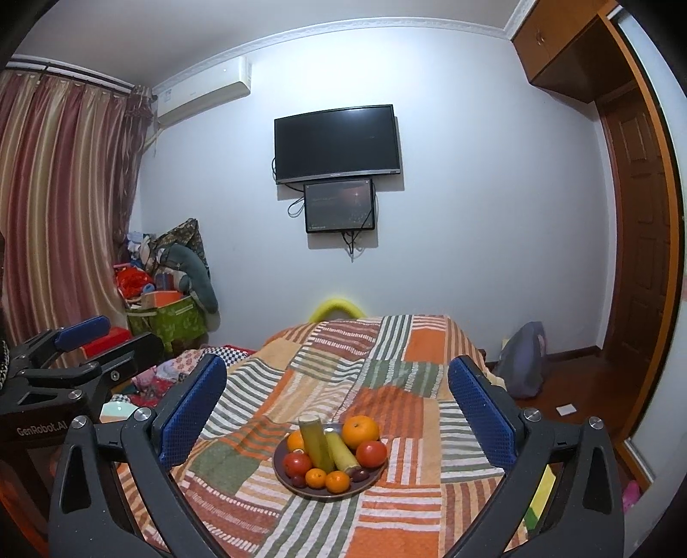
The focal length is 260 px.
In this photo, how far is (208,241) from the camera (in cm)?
169.6

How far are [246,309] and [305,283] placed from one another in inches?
18.49

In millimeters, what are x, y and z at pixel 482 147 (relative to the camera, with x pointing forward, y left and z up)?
(1268, -880, 824)

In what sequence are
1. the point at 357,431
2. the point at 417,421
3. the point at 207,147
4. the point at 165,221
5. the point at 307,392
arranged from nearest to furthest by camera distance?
the point at 357,431 → the point at 417,421 → the point at 307,392 → the point at 207,147 → the point at 165,221

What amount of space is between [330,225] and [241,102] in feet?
3.724

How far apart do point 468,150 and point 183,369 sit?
75.48 inches

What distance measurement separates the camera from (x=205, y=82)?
4.317ft

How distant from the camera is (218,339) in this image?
184.3 cm

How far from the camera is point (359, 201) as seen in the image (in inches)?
55.01

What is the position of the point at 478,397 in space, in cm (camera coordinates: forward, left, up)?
(8.7, -5.6, -4.4)

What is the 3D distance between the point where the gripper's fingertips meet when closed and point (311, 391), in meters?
0.549

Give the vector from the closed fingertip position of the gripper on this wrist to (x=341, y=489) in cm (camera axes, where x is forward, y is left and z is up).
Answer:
(17.3, -0.7, -26.2)

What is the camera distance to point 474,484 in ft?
0.933

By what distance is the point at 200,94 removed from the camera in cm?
134.2

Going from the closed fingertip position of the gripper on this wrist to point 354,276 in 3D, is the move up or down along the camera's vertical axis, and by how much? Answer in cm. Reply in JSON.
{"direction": "up", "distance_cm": 8.5}

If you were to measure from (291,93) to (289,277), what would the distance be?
1.229m

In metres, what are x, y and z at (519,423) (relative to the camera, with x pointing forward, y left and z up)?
(0.064, -0.061, -0.046)

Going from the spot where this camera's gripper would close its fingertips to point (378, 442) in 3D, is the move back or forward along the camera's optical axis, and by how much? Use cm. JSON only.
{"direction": "forward", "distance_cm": 24.4}

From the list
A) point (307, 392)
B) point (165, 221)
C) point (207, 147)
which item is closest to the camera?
point (307, 392)

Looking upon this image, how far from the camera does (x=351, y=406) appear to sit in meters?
0.544

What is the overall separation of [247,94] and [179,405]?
2.018 m

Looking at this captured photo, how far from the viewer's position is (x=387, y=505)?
27.9 cm

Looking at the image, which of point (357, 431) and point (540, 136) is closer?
point (357, 431)

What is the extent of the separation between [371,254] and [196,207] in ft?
4.163

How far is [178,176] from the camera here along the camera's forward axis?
164.2 cm

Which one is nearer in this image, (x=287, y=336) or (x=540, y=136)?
(x=287, y=336)

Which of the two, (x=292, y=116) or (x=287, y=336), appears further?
(x=292, y=116)
